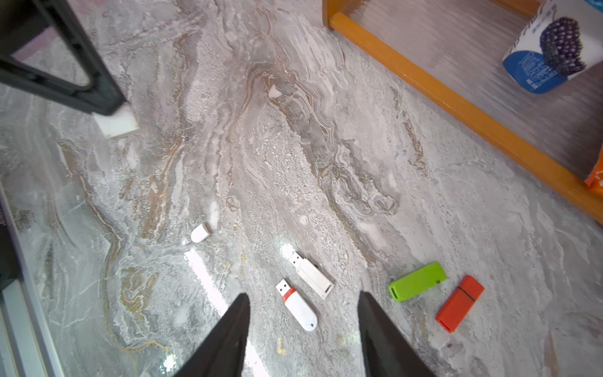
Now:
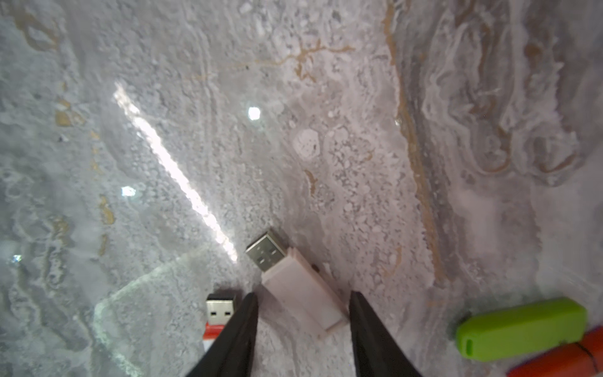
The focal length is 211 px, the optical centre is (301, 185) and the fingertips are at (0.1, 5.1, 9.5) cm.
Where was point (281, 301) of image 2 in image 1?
[305, 280]
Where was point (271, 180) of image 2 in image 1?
[294, 234]
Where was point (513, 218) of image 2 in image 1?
[385, 229]
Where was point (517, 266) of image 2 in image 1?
[400, 250]
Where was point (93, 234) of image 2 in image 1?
[237, 266]
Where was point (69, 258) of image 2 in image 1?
[228, 278]
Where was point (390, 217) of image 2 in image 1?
[338, 239]
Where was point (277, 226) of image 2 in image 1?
[298, 250]
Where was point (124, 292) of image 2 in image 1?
[245, 292]
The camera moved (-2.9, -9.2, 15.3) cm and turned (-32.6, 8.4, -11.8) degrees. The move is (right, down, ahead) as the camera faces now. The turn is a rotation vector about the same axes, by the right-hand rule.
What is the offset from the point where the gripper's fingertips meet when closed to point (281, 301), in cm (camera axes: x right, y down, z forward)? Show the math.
Same point in image 1: (305, 280)
Lens distortion: small
Without the rotation = (305, 280) rotated by (32.6, -8.4, 11.8) degrees = (268, 151)
Parallax in y = 151 - 301 = -150 px
Pixels from centre = 151 - 185 = -34 px
Depth = (focal length · move down - pixels from centre · move ahead) / parallax = (211 · (-9.2) - (-34) · 15.3) / (-150) = (-1941.2 - (-520.2)) / (-150) = -1421 / (-150) = 9.5 cm
Right of the camera ≈ -0.9 cm
Down from the camera ≈ 4.9 cm
From the fingertips = (right, down, depth) - fingertips = (-0.9, 4.9, 9.5) - (0.1, 5.1, 9.5) = (-1.0, -0.2, 0.0) cm
Between the fingers? yes
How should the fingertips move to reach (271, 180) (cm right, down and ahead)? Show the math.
Same point in image 1: (294, 234)
Lens distortion: small, but non-square pixels can throw off triangulation
Estimated depth ≈ 8.2 cm
Right of the camera = (x - centre x) · depth / focal length = (271 - 301) · 8.2 / 211 = -1.2 cm
Down from the camera = (y - centre y) · depth / focal length = (180 - 185) · 8.2 / 211 = -0.2 cm
From the fingertips = (right, down, depth) - fingertips = (-1.2, -0.2, 8.2) - (0.1, 5.1, 9.5) = (-1.3, -5.3, -1.3) cm
Between the fingers? no
